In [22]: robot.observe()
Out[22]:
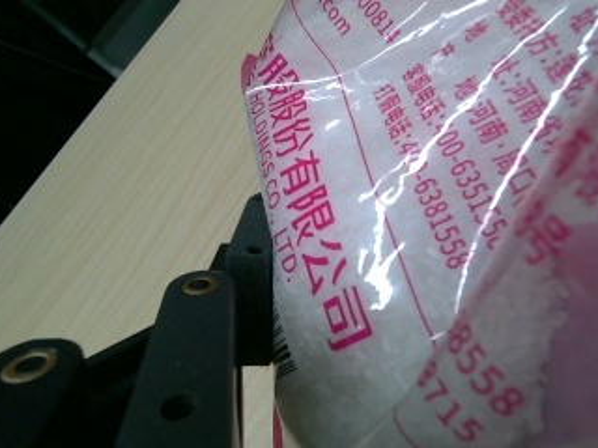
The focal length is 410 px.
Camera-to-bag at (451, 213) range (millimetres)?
76 mm.
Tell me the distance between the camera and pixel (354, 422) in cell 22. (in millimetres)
69 mm.
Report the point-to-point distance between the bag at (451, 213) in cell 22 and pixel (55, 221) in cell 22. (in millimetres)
383 mm.
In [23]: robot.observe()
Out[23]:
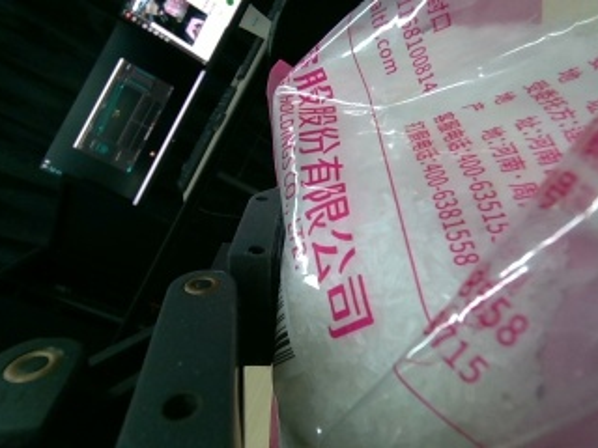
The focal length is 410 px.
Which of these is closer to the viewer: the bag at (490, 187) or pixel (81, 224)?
The bag at (490, 187).
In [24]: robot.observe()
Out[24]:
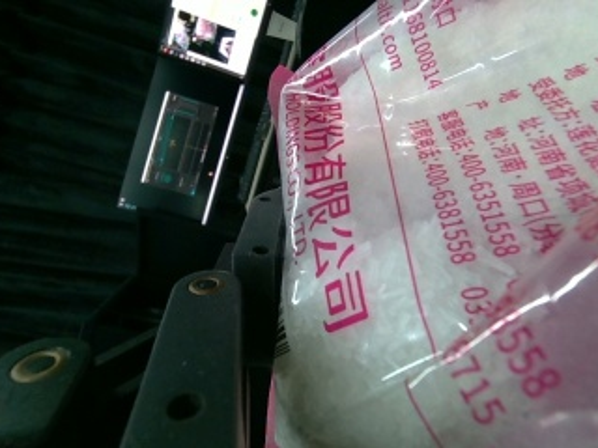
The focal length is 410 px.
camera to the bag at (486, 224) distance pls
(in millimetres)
78 mm.
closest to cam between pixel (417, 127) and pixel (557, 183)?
Pixel (557, 183).
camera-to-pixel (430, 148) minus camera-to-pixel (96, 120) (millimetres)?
-1612 mm.
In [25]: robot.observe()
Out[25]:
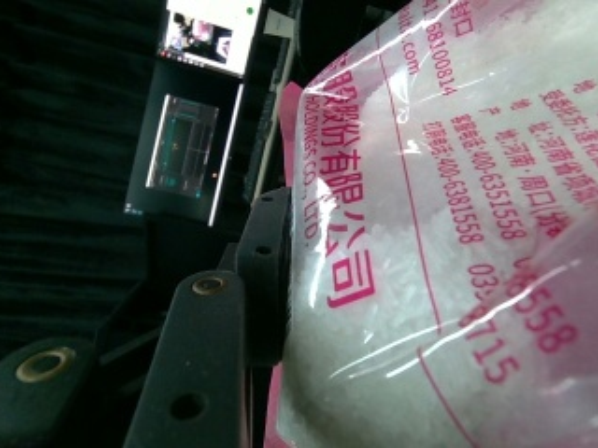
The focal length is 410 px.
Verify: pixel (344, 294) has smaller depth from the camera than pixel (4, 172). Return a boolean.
True
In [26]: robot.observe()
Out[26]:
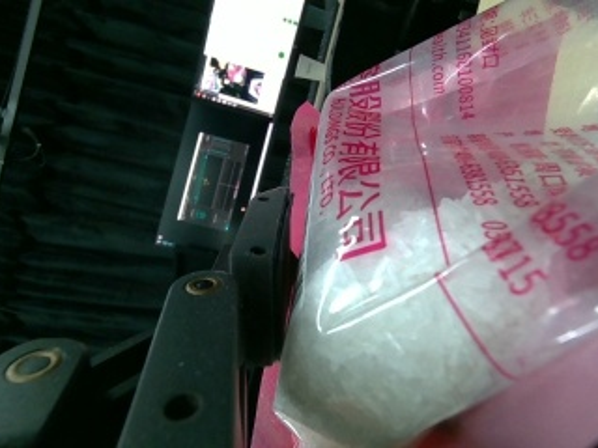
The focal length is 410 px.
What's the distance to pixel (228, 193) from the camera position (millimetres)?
1589 mm.
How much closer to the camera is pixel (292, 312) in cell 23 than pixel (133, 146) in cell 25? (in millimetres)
1652 mm.
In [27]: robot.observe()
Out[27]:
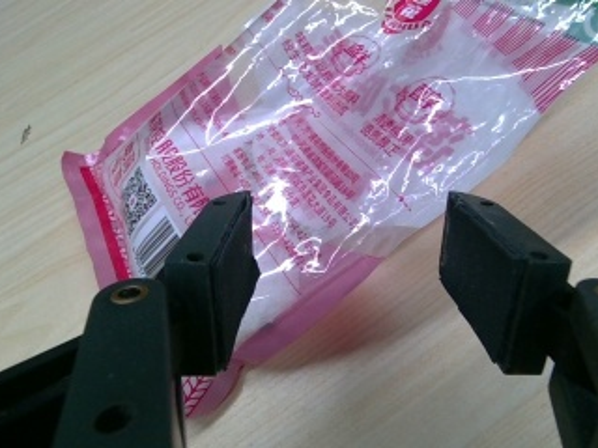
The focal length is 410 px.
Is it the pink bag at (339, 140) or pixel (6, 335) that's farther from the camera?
Pixel (6, 335).
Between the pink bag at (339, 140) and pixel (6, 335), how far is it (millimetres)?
176 mm.
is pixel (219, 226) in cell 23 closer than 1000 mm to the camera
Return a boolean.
False
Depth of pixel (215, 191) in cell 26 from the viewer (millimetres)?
1587 mm.
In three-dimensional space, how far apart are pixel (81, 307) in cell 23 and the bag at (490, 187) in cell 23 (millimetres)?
1683 mm.
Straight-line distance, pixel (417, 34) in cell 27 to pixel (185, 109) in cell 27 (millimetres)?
93 mm.
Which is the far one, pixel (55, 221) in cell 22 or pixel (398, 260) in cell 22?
Pixel (55, 221) in cell 22.
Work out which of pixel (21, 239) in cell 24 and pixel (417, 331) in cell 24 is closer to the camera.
Pixel (417, 331) in cell 24.
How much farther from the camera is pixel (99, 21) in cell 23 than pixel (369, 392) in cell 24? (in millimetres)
1494 mm.
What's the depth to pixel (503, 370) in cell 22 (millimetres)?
61 mm.
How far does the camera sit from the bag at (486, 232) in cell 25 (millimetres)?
82 mm.
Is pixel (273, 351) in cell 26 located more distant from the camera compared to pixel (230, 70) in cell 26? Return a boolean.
False
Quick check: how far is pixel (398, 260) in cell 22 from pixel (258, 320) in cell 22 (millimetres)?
31 mm.
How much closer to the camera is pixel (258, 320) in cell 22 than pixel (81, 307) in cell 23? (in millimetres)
1427 mm.
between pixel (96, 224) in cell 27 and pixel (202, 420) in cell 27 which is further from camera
Pixel (96, 224) in cell 27.
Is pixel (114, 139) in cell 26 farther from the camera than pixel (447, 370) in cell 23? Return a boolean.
True
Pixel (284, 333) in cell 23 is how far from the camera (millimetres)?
77 mm.
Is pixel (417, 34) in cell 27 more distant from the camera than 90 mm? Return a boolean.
True
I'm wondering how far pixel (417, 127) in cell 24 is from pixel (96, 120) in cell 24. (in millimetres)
1866 mm.
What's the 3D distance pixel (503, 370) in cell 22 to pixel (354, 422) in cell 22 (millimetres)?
26 mm.
